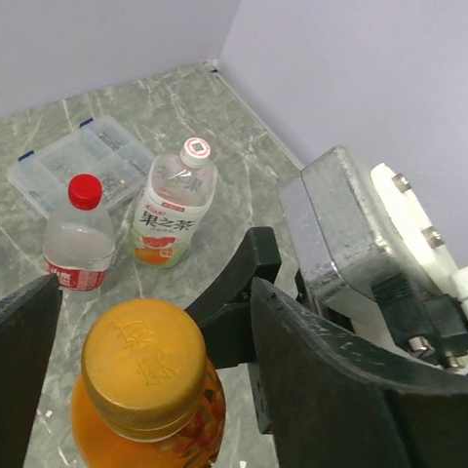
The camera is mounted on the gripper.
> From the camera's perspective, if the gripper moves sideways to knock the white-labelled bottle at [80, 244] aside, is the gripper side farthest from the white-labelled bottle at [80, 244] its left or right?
right
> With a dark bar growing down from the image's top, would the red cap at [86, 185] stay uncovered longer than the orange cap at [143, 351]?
no
